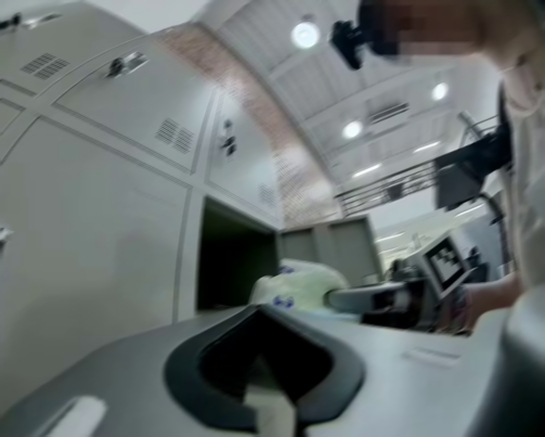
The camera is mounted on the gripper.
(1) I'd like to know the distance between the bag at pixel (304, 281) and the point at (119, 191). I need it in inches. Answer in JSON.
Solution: {"value_in": 11.0}
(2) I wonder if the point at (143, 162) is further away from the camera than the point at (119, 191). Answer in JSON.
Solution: {"value": true}
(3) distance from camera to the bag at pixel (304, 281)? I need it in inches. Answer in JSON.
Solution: {"value_in": 8.8}
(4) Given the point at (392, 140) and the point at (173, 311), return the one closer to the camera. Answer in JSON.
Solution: {"value": "point at (173, 311)"}
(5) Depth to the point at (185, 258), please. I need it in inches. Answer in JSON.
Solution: {"value_in": 8.2}
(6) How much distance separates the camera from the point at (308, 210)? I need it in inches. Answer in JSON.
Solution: {"value_in": 87.3}
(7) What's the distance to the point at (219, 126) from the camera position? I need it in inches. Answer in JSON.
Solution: {"value_in": 15.5}
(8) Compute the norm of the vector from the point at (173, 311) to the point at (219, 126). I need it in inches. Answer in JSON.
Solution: {"value_in": 17.1}
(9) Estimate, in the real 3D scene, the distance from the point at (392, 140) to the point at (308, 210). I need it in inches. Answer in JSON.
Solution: {"value_in": 169.2}
